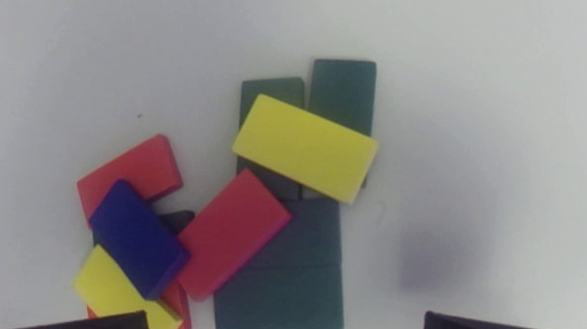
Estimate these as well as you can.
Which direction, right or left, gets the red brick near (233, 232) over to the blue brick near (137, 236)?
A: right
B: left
B
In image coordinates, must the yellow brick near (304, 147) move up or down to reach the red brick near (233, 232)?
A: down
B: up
A
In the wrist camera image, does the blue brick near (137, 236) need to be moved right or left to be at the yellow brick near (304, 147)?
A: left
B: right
B
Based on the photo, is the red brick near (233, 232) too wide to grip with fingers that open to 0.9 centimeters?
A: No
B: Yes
B
